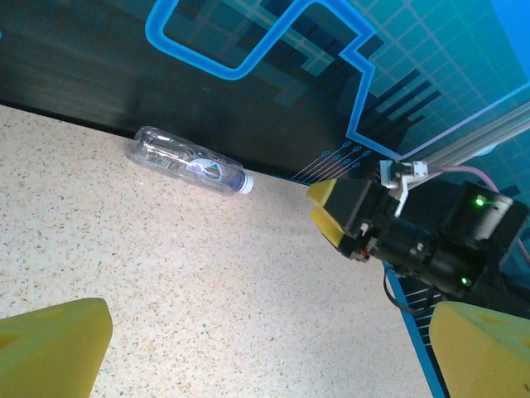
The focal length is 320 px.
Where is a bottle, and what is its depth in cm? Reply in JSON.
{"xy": [168, 153], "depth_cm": 41.1}
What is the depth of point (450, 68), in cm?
48.5
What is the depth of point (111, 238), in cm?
35.9
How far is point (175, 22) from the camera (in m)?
0.321
